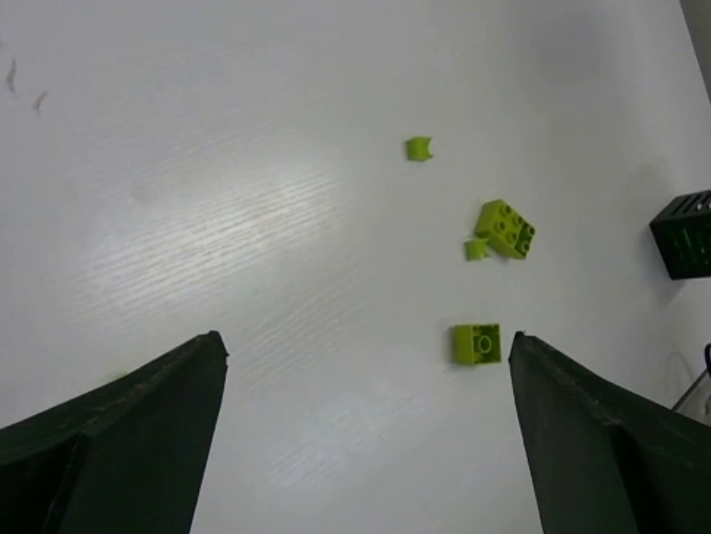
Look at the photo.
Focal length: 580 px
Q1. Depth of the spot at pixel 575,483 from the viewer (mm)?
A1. Maybe 96 millimeters.

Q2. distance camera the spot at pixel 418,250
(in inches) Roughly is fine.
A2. The camera is 18 inches from the spot at pixel 418,250.

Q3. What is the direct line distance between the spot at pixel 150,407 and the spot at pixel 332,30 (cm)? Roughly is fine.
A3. 38 centimeters or so.

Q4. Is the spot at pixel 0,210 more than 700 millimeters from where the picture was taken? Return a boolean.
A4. False

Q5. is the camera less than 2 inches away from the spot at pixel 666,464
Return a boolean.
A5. False

